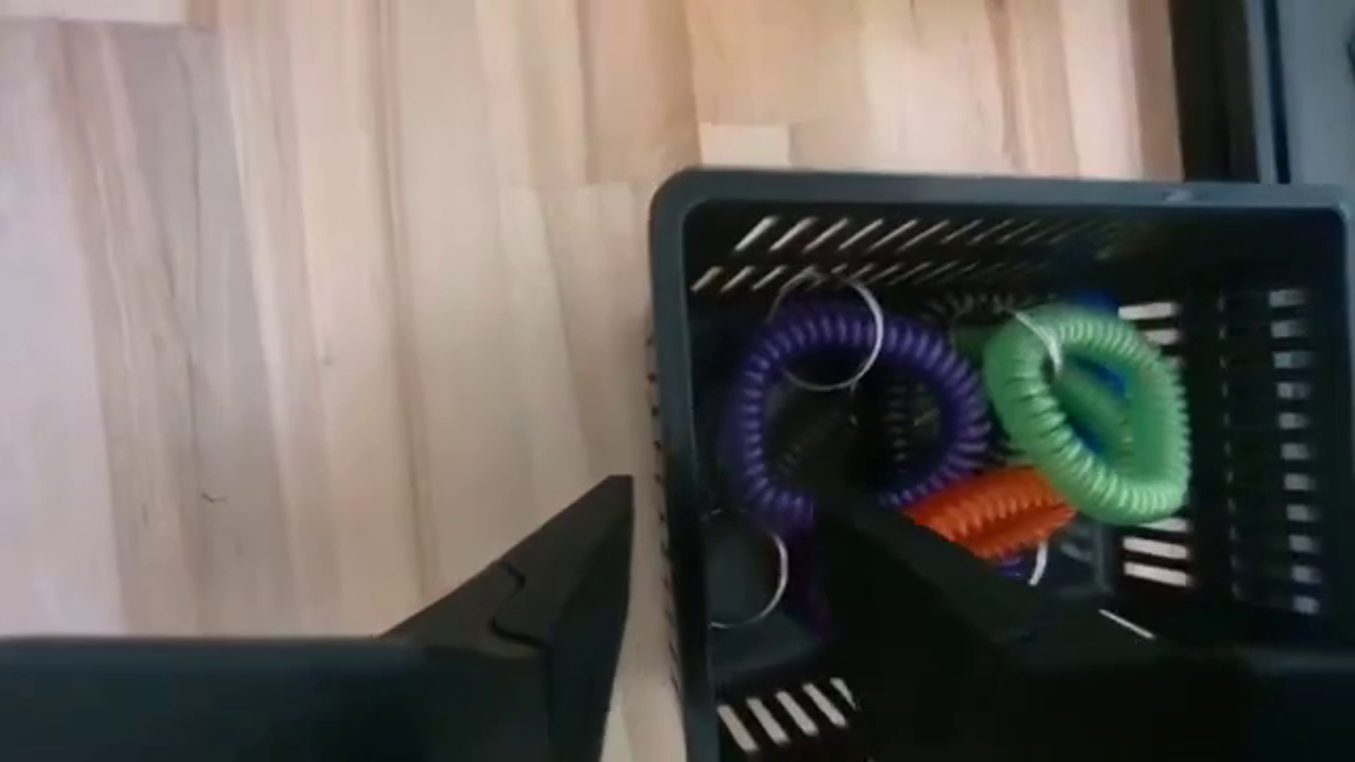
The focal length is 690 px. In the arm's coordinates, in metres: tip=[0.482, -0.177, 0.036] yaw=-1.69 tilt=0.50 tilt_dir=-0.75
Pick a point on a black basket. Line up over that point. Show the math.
Black basket: at (1216, 257)
Spot straight below the gripper: (661, 479)
Error right in the picture ≈ 0.121 m
Error up in the picture ≈ 0.051 m
Picture right, in the arm's axes = (cos(yaw), sin(yaw)) = (cos(-1.69), sin(-1.69)) = (-0.119, -0.993)
Picture up, in the arm's axes = (-sin(yaw), cos(yaw)) = (0.993, -0.119)
Move = error right × picture right + error up × picture up = 0.121 × (-0.119, -0.993) + 0.051 × (0.993, -0.119) = (0.036, -0.126) m
New position = tip + move = (0.482, -0.177) + (0.036, -0.126) = (0.518, -0.303) m
Distance to move = √(0.036² + (-0.126)²) = 0.131 m
Lined up to begin with (within 0.02 m)? 0.131 ≥ 0.02, so no
